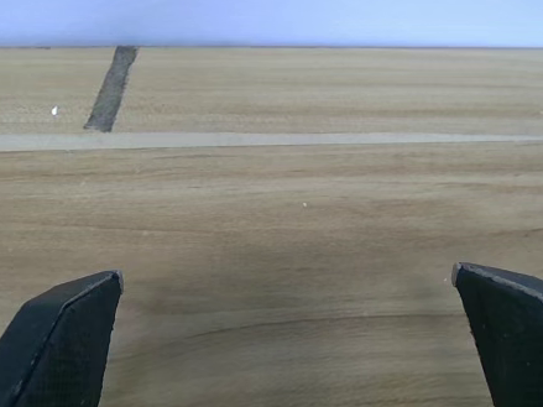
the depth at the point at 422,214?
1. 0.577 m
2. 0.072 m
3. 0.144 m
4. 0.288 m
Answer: 3
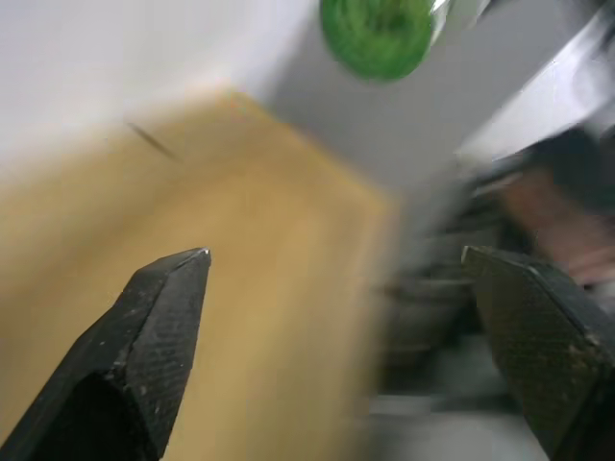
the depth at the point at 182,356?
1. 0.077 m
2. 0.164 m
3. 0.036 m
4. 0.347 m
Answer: 1
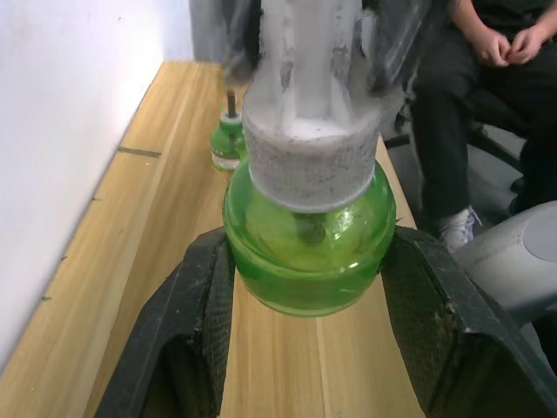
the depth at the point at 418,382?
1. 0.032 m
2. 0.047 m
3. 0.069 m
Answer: 3
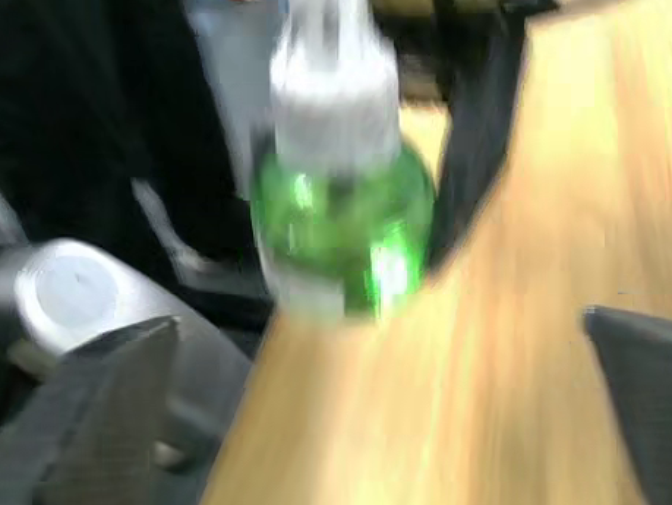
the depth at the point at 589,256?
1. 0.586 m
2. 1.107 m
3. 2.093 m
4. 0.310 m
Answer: 4
